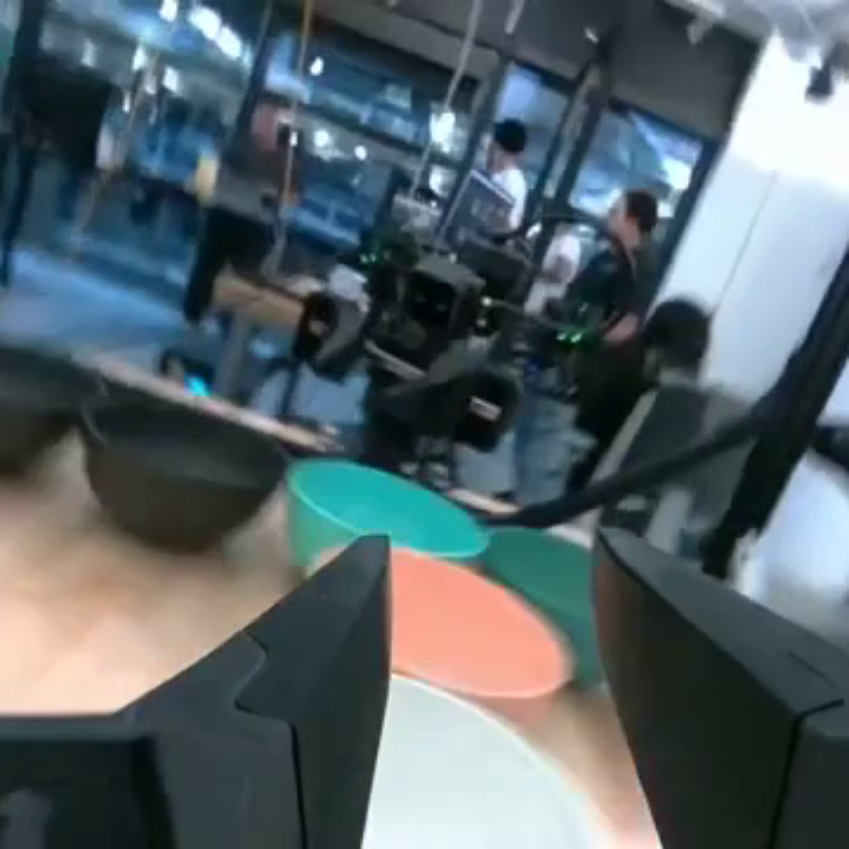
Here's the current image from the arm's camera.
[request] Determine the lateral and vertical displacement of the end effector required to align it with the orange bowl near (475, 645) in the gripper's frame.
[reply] 24 mm right and 225 mm down
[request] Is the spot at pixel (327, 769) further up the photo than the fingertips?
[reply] No
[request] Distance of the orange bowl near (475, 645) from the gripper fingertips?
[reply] 373 mm
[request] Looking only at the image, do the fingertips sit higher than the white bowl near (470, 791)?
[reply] Yes
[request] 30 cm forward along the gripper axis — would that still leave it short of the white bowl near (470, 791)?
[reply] No
